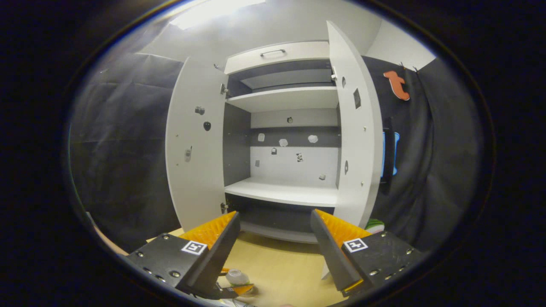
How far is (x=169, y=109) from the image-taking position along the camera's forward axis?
0.301m

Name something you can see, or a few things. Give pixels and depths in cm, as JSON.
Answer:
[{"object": "cabinet", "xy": [281, 128], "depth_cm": 72.9}]

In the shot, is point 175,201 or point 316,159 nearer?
point 175,201

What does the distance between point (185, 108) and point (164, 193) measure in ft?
2.908

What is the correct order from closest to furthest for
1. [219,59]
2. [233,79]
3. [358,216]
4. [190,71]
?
[358,216] < [190,71] < [219,59] < [233,79]

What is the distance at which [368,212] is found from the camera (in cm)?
15.7

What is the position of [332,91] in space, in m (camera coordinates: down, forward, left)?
(-0.272, 0.410, -0.215)

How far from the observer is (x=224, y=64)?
501 mm

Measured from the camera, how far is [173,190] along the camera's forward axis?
339mm

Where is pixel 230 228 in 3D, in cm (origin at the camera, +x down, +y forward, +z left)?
(7.8, 11.0, 4.1)

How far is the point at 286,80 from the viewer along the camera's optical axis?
0.633 meters

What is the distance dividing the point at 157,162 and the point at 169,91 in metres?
0.589

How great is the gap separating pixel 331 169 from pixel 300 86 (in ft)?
1.789

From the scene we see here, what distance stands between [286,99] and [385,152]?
26.63 inches

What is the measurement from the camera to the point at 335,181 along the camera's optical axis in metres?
0.668

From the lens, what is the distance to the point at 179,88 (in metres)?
0.310

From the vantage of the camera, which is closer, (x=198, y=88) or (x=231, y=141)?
(x=198, y=88)

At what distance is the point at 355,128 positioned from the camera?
0.800ft
